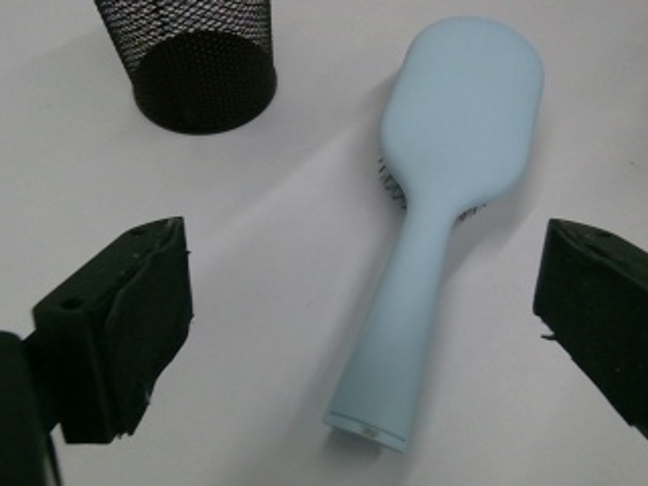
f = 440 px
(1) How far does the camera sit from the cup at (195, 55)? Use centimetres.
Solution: It's roughly 20.2 cm from the lens.
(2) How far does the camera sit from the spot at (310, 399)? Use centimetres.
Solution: It's roughly 17.6 cm from the lens.
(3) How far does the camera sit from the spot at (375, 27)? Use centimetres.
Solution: It's roughly 29.8 cm from the lens.
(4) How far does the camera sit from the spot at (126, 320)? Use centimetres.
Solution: It's roughly 7.3 cm from the lens.
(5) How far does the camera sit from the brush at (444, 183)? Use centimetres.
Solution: It's roughly 19.1 cm from the lens.
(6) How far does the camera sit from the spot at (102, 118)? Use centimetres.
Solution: It's roughly 24.7 cm from the lens.
